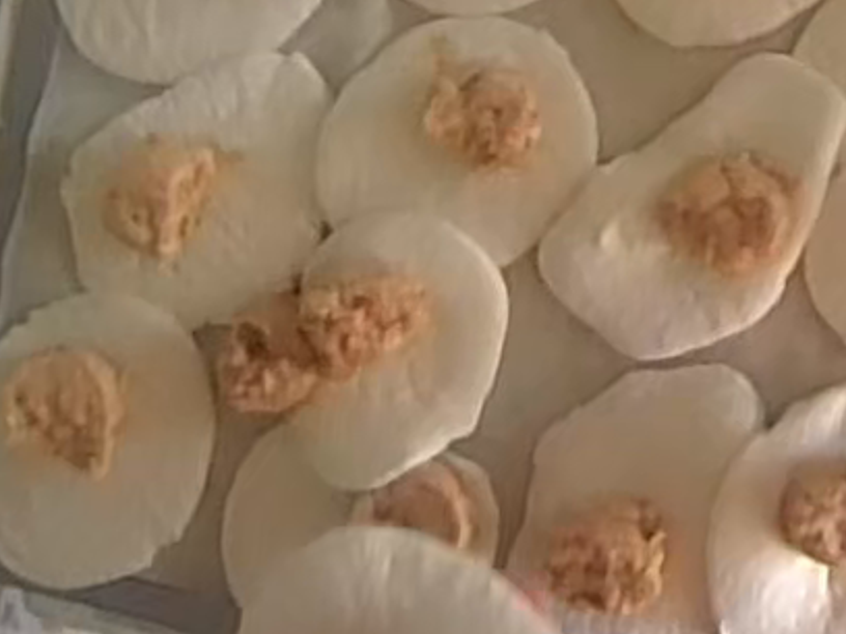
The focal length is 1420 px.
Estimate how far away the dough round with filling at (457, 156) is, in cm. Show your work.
Edge pixels: (316, 144), (599, 144)
True size ≈ 9.8 cm
Size in the image = 599 - 316 = 283 px
Depth = focal length * true size / size in the image = 1420 * 9.8 / 283 = 49.2 cm
